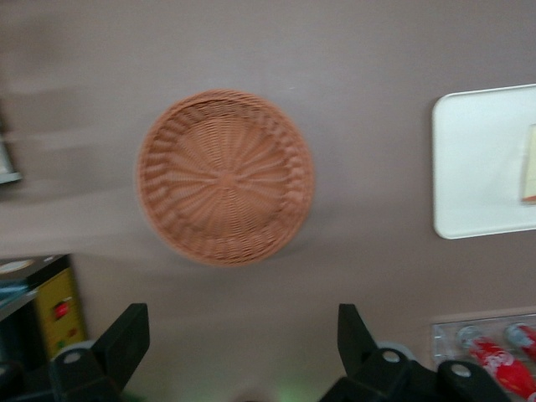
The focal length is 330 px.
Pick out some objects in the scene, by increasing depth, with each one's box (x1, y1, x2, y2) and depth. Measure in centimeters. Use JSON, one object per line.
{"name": "black and yellow box", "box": [0, 255, 86, 369], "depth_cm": 52.9}
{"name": "red soda bottle", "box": [457, 326, 536, 402], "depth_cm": 54.2}
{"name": "round wicker basket", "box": [137, 90, 314, 265], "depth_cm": 57.9}
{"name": "white tray", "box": [433, 85, 536, 239], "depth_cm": 58.1}
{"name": "clear plastic tray", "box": [431, 314, 536, 402], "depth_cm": 66.3}

